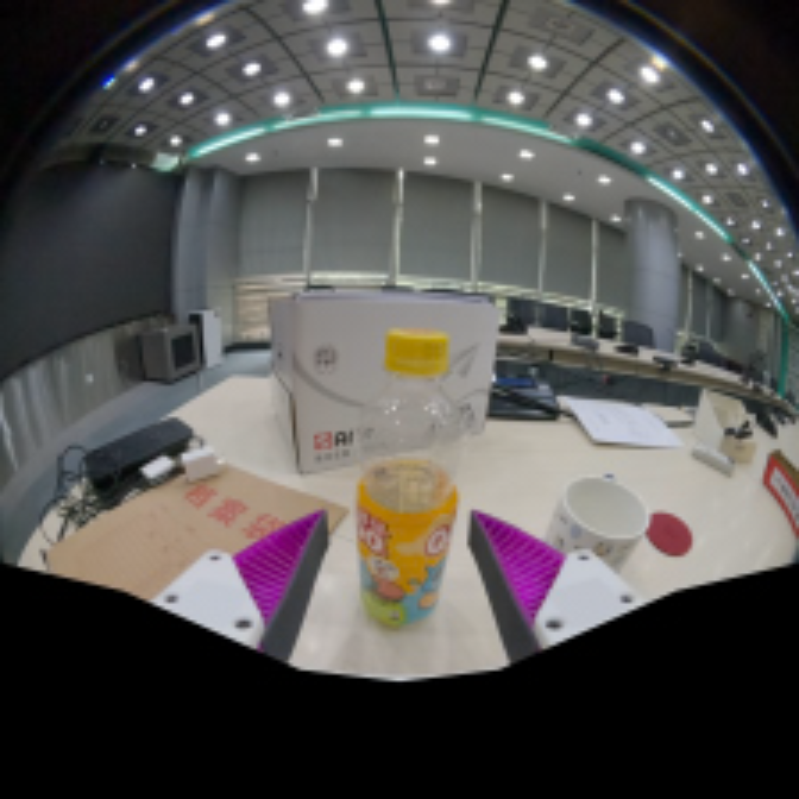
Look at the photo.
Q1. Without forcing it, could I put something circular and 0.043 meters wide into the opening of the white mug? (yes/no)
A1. Yes

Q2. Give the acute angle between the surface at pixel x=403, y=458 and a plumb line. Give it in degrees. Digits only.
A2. 6

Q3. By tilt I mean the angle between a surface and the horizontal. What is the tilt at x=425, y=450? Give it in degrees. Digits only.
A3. 82

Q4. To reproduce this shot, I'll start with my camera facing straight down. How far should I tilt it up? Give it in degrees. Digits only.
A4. 70

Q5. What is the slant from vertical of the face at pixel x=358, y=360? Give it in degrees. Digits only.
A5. 3

